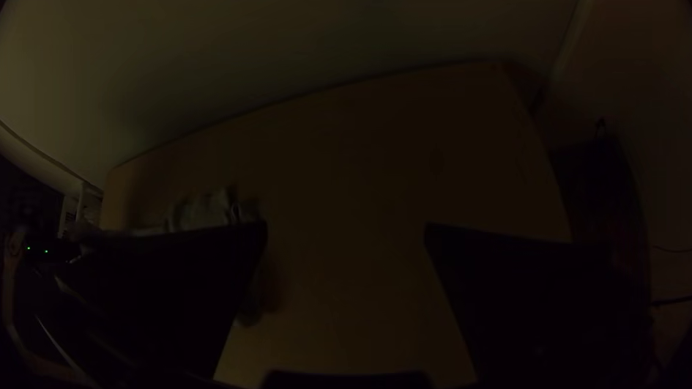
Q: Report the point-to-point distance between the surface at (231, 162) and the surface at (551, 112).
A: 0.951 metres.
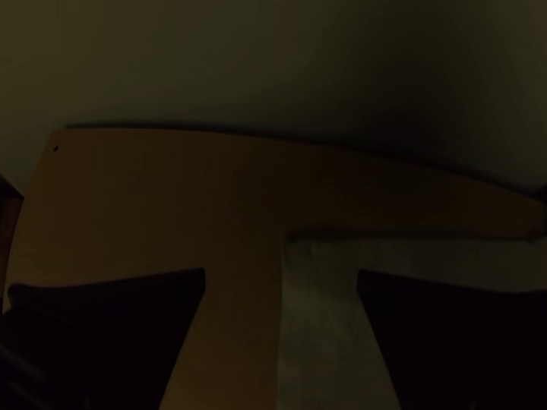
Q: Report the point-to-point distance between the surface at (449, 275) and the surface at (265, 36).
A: 0.250 metres.
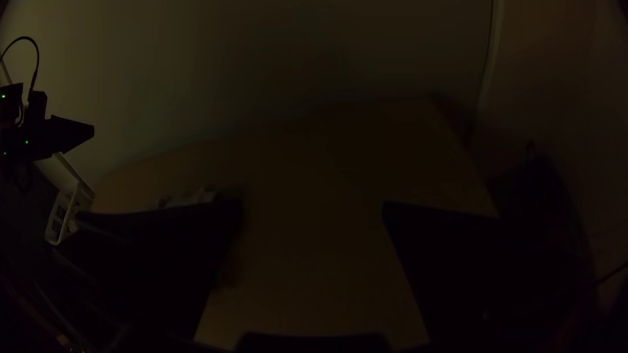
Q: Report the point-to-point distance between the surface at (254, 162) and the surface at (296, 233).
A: 0.197 metres.
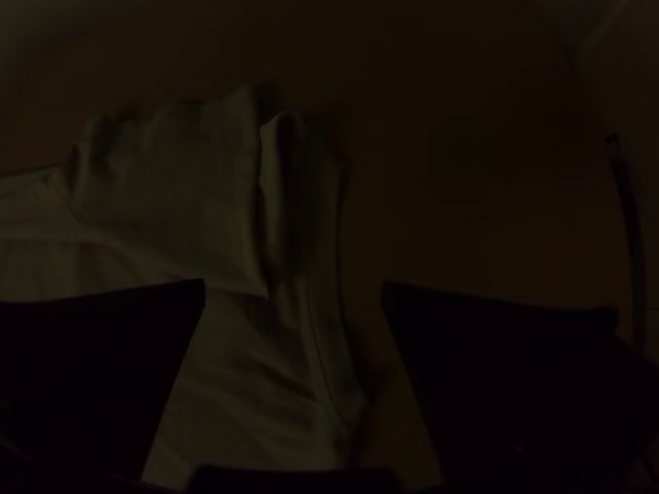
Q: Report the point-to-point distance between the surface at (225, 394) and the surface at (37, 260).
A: 0.224 metres.
